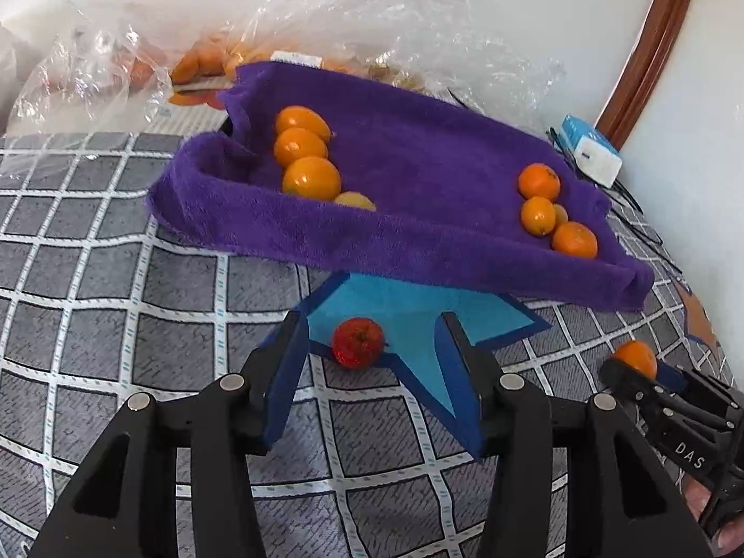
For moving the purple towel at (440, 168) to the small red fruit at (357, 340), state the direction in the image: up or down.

Down

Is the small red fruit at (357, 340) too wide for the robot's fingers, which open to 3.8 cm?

No

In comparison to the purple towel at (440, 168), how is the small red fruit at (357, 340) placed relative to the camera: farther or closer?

Closer

